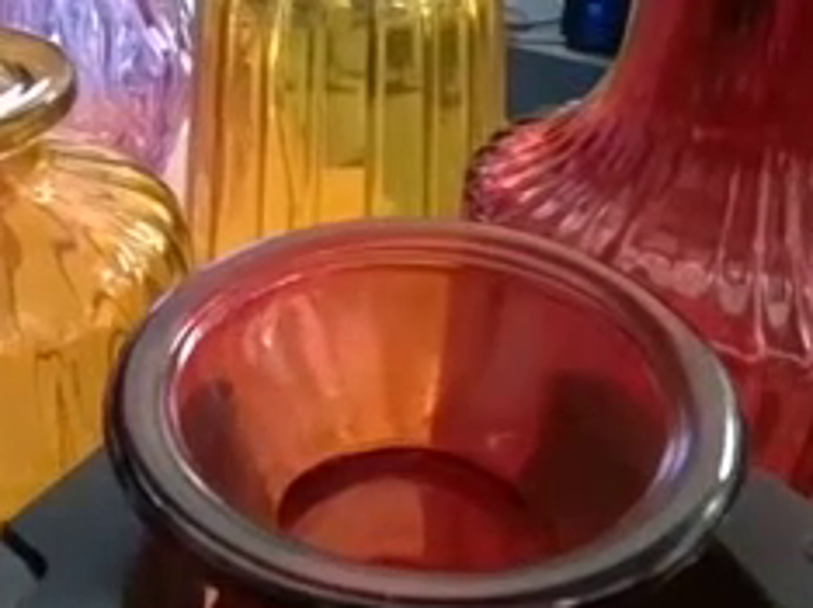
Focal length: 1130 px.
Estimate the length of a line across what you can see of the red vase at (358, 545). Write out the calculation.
True span ≈ 3.2 cm
Endpoints: (175, 545), (700, 545)
Span in pixels = 700 - 175 = 525 px
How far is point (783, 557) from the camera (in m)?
0.07
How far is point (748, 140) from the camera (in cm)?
12.0
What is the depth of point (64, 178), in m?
0.14
